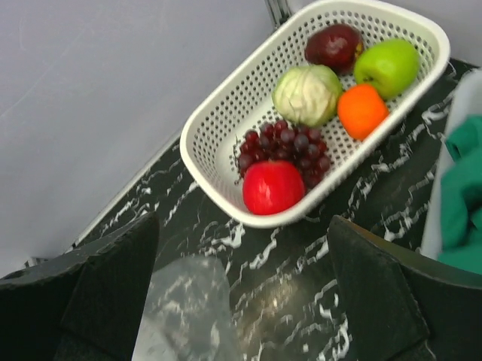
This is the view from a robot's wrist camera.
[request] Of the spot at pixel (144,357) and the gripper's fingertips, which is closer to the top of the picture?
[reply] the gripper's fingertips
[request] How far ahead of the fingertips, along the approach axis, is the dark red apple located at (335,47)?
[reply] 34.9 cm
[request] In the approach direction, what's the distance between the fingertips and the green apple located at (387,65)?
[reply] 27.7 cm
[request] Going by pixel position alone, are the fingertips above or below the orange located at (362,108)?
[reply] below
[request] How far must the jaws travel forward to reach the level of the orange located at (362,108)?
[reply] 23.1 cm
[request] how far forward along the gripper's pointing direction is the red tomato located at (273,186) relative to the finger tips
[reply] 14.2 cm
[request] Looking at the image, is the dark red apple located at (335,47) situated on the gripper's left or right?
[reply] right
